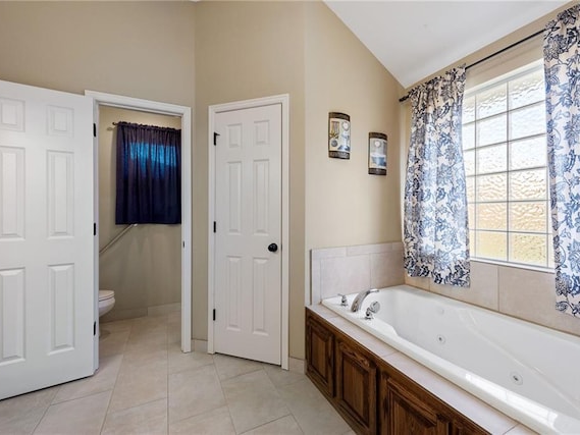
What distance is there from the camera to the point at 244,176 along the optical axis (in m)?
2.31

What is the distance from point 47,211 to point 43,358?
100 cm

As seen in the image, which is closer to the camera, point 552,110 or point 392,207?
point 552,110

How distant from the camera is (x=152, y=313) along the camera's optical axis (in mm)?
3385

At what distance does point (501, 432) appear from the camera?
881 mm

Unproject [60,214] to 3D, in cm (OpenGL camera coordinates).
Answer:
(-159, 2, -197)

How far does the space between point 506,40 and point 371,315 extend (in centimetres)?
200

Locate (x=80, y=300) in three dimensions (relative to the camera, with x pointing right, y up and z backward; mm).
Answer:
(-1507, -593, -2044)

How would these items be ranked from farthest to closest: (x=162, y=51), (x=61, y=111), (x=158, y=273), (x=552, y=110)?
(x=158, y=273) → (x=162, y=51) → (x=61, y=111) → (x=552, y=110)

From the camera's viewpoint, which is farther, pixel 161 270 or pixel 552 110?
pixel 161 270

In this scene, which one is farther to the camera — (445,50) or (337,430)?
(445,50)

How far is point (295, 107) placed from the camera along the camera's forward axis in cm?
214

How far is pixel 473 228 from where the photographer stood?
2141 mm

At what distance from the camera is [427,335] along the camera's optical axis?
2105mm

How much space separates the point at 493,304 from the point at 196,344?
235 cm

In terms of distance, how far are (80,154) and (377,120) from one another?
2359 mm

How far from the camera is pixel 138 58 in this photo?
7.52ft

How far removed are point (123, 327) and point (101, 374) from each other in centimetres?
97

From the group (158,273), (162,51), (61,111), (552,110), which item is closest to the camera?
(552,110)

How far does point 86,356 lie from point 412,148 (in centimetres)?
301

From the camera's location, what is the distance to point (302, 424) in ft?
5.26

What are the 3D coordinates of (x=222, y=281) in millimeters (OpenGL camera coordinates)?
(-569, -546, -2397)

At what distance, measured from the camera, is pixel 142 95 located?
2.30m
